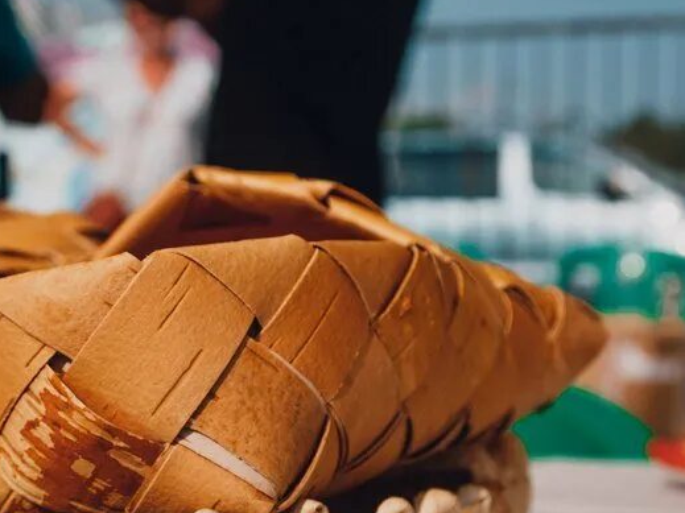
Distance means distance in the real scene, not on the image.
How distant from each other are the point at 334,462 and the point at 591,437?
137 centimetres

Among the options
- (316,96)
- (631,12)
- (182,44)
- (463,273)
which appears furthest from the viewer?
(631,12)

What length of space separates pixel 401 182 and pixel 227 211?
17.9 feet

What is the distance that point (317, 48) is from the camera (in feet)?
4.48

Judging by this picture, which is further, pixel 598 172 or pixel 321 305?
pixel 598 172

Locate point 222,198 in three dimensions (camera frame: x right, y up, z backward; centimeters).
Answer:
(-5, 2, -57)

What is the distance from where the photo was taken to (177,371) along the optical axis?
43cm

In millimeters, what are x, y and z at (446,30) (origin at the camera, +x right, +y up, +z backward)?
(458, 999, -6076)

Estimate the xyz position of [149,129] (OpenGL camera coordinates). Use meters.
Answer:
(-0.55, 0.36, -3.83)

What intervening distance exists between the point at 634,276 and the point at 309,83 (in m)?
3.21

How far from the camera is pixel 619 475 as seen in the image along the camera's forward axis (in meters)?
1.32

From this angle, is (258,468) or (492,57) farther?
(492,57)

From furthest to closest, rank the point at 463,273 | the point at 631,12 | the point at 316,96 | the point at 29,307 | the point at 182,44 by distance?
the point at 631,12, the point at 182,44, the point at 316,96, the point at 463,273, the point at 29,307

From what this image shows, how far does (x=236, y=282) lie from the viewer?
441 millimetres

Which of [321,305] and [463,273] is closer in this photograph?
[321,305]

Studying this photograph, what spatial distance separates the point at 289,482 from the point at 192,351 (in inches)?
2.4

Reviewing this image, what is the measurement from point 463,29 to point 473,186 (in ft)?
2.29

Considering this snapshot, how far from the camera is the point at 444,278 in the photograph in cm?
53

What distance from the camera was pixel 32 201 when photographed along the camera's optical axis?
3752 millimetres

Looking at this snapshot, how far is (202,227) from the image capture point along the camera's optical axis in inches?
23.2

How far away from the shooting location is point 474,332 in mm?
558

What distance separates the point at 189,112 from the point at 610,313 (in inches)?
57.3

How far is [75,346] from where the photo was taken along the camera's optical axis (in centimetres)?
43
